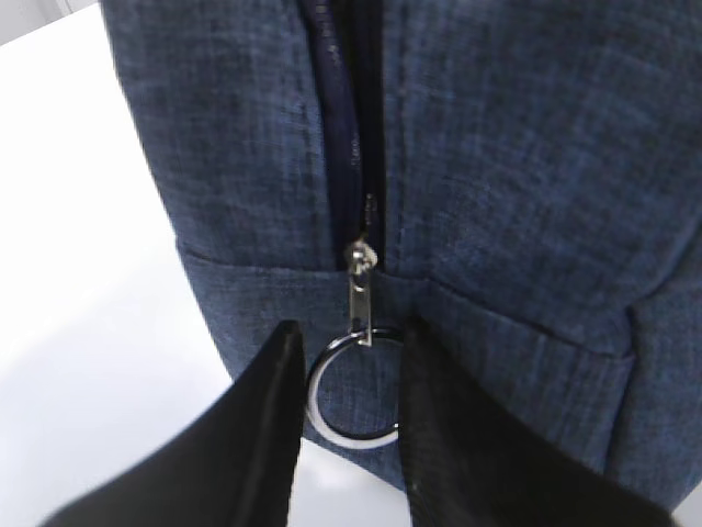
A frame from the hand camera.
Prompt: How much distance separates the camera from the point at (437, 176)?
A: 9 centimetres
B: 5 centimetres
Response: A

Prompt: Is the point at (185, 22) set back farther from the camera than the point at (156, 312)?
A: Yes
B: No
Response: B

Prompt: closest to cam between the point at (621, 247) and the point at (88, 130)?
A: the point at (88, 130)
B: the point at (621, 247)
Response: B

